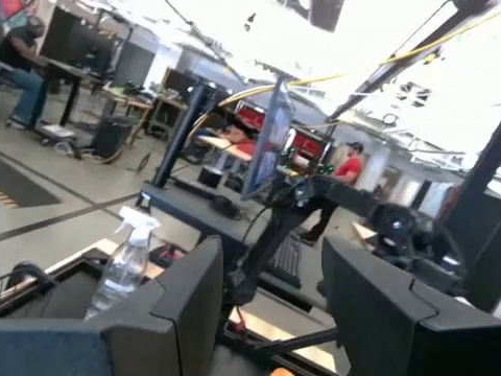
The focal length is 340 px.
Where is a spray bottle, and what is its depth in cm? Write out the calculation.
Position in the image: (120, 260)
Opposite edges: (108, 263), (142, 274)
Apparent span = sqrt((142 - 108)^2 + (274 - 263)^2) = 36 px
Actual span: about 6.7 cm
Distance from the camera = focal length * actual span / apparent span = 340 * 6.7 / 36 = 63.3 cm
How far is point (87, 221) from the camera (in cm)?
293.0
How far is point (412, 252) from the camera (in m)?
0.52
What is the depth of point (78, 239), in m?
2.63
